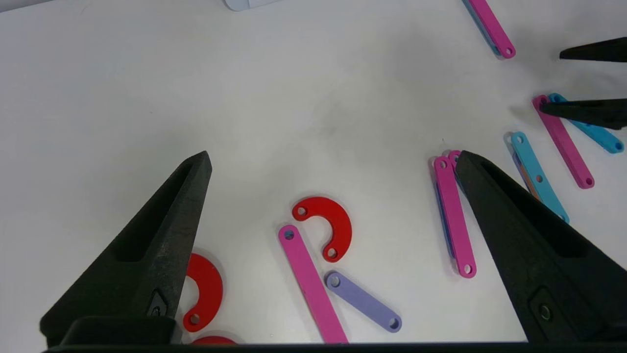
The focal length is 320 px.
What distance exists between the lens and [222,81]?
0.33m

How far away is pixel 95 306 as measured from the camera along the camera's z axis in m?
0.06

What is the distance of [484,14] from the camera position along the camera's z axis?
40.2 centimetres

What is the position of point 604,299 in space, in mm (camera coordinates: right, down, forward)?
(62, 26, 66)

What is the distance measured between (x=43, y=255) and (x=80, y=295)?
0.915 ft

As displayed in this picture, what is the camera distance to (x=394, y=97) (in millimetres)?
364

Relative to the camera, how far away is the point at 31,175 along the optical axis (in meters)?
0.28

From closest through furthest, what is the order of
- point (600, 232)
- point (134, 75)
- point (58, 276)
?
point (58, 276) → point (134, 75) → point (600, 232)

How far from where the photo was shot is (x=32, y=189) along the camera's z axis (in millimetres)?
281

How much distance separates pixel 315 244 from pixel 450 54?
0.947 feet

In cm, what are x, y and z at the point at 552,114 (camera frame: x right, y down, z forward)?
(28.7, -7.0, 37.0)

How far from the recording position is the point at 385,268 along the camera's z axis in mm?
321

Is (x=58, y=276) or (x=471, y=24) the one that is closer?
(x=58, y=276)

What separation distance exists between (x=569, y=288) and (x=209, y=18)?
38.0 cm

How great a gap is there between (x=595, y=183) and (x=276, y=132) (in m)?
0.40

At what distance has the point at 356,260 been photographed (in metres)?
0.32

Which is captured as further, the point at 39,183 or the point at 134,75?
the point at 134,75

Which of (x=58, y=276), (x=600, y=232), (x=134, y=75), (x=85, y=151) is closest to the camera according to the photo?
(x=58, y=276)

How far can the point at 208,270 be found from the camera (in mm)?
284

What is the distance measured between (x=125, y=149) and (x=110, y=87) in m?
0.07

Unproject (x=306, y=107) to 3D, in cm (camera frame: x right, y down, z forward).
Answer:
(-0.4, -7.2, 34.3)

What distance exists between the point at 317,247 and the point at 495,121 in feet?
0.88

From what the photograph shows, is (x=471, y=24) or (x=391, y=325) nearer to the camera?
(x=391, y=325)
